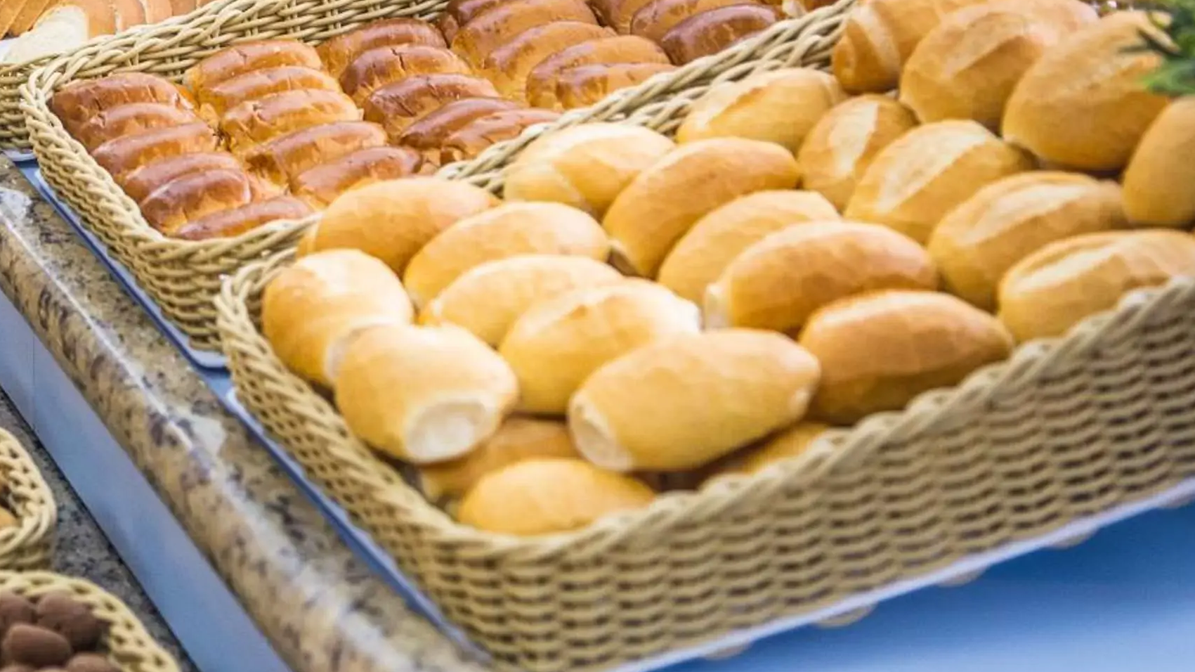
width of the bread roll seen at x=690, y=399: 0.07 meters.
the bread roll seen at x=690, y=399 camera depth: 2.00 meters.
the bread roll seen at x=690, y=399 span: 0.14 meters.
